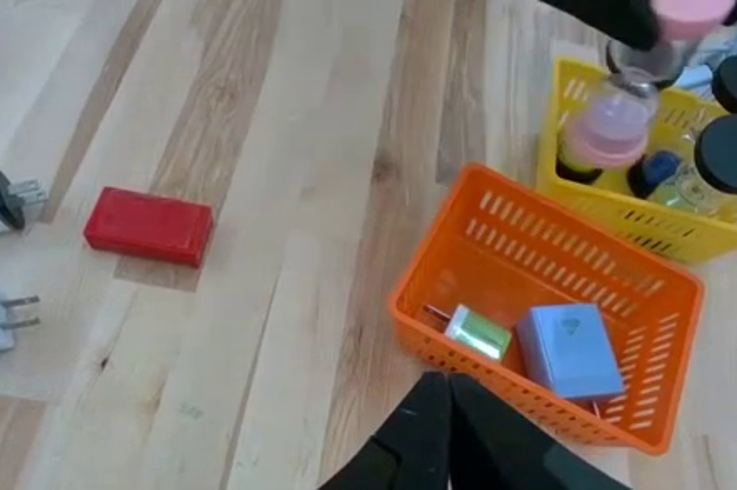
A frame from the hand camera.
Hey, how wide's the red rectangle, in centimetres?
3.6

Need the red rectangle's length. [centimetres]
6.5

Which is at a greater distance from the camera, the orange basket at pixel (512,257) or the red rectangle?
orange basket

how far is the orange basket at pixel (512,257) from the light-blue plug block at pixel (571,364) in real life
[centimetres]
8.5

